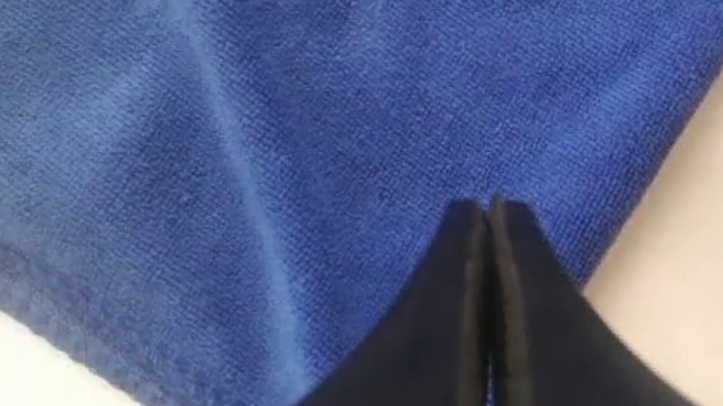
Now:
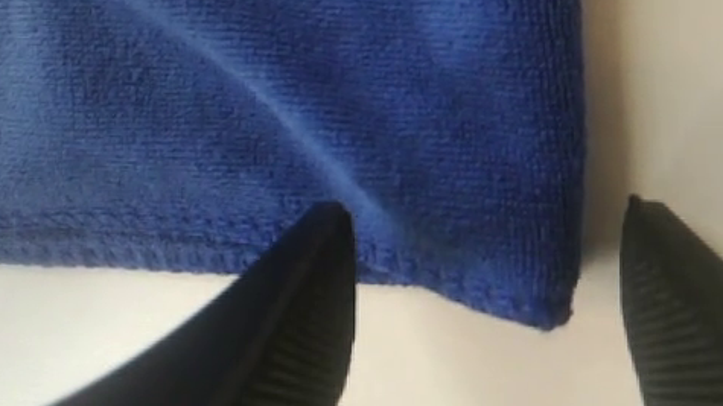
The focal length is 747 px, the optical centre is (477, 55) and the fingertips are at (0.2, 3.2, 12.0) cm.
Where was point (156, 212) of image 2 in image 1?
[107, 307]
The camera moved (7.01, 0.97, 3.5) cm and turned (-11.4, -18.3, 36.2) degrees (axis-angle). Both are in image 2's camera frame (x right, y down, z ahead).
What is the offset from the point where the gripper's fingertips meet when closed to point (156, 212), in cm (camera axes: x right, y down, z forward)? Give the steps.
Match in image 1: (107, 307)
Lens distortion: small
Without the rotation = (107, 307) rotated by (11.4, 18.3, -36.2) degrees = (516, 226)
Shift in x = 516 - 156 = 360 px
Pixels from centre = 516 - 477 = 39 px
Depth = (focal length * move right - pixels from centre * move ahead) / shift = (747 * 7.01 - 39 * 3.5) / 360 = (5236.47 - 136.5) / 360 = 5099.97 / 360 = 14.2 cm
Right of the camera = (x - centre x) * depth / focal length = (156 - 477) * 14.2 / 747 = -6.1 cm
Down from the camera = (y - centre y) * depth / focal length = (212 - 55) * 14.2 / 747 = 3.0 cm
Offset = (right, down, depth) - fingertips = (-6.1, 3.0, 14.2) - (0.2, 3.2, 12.0) = (-6.3, -0.2, 2.2) cm
Is that point where the fingertips would close? no
